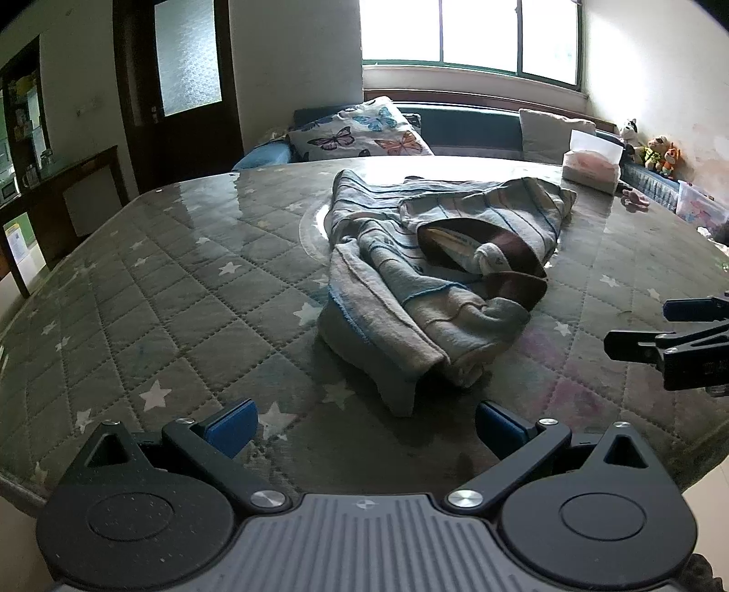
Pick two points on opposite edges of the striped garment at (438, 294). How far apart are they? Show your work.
Real size ≈ 13.4 cm
Endpoints: (328, 288), (538, 300)
Size in the image = √((538 - 328)² + (300 - 288)²) = 210 px
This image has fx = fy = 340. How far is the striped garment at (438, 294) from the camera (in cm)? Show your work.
Distance from the camera = focal length · real size / size in the image = 340 · 13.4 / 210 = 21.7 cm
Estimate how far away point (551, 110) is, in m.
2.070
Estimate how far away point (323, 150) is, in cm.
148.8
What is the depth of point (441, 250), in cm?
27.3
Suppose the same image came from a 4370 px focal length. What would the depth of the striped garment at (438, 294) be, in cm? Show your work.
Distance from the camera = focal length · real size / size in the image = 4370 · 13.4 / 210 = 278.8 cm
